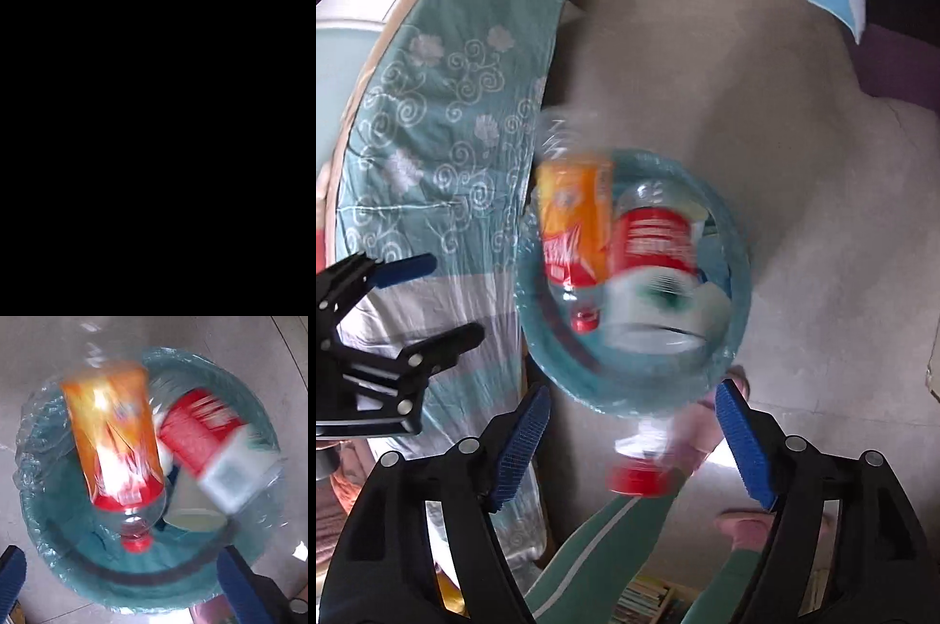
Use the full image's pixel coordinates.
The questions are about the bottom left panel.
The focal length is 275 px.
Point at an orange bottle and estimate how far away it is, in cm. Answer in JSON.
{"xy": [112, 444], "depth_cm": 17.8}
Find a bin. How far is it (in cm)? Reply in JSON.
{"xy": [49, 542], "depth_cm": 23.0}
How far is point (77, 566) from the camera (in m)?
0.25
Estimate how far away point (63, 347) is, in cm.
46.2
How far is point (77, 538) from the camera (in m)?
0.29
